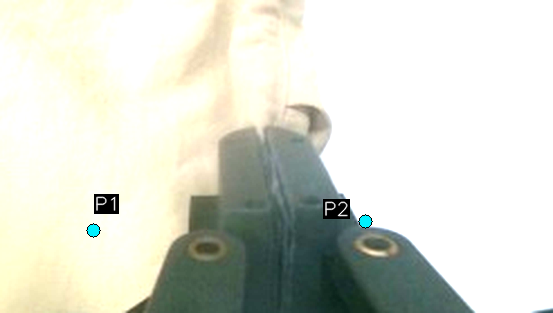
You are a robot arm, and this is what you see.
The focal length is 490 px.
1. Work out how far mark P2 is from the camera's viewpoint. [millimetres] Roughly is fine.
138 mm
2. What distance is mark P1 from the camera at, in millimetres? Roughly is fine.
108 mm
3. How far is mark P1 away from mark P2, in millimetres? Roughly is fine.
72 mm
